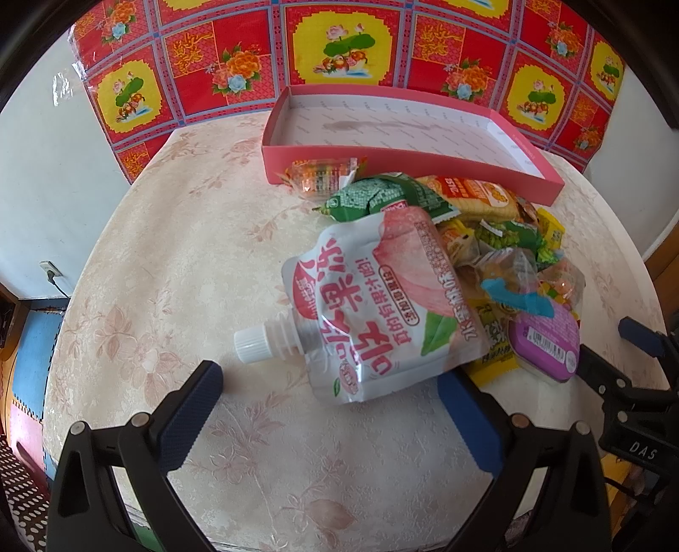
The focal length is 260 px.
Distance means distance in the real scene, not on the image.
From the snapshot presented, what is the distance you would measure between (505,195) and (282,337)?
179mm

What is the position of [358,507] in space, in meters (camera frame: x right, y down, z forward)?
(0.013, 0.093, 0.081)

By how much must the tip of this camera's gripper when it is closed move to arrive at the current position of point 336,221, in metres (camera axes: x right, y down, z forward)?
(0.005, -0.077, 0.029)

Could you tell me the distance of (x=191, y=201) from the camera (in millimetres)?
174

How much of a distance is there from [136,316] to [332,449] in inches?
5.17

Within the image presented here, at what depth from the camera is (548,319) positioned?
10.6 cm

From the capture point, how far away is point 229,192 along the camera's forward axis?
7.01 inches

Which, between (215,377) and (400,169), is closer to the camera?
(215,377)

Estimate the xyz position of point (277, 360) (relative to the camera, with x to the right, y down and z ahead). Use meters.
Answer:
(-0.024, 0.033, 0.115)

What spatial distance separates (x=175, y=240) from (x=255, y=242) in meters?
0.060

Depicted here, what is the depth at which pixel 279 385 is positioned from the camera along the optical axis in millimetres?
110

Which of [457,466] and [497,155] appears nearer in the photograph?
[457,466]

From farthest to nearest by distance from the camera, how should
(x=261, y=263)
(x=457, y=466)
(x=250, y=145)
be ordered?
(x=250, y=145), (x=261, y=263), (x=457, y=466)

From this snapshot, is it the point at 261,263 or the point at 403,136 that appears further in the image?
the point at 403,136

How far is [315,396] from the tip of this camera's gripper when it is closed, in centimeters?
3.0

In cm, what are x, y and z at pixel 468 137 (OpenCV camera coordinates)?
(16.6, -18.0, 23.8)

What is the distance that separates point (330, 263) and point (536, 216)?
17.8 centimetres

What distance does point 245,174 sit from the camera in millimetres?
191

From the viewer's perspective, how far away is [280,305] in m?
0.130

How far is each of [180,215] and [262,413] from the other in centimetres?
15.2

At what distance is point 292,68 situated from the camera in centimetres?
22.5

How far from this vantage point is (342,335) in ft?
0.301

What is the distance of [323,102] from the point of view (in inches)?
10.14

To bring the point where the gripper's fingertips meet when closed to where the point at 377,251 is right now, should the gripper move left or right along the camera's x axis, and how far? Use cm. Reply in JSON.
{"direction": "right", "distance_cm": 1.9}

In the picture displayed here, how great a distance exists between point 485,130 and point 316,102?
23.3 cm

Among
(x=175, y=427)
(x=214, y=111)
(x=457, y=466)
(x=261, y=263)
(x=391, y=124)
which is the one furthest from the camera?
(x=214, y=111)

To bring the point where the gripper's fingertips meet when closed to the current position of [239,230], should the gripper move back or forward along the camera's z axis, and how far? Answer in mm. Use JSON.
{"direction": "forward", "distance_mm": 26}
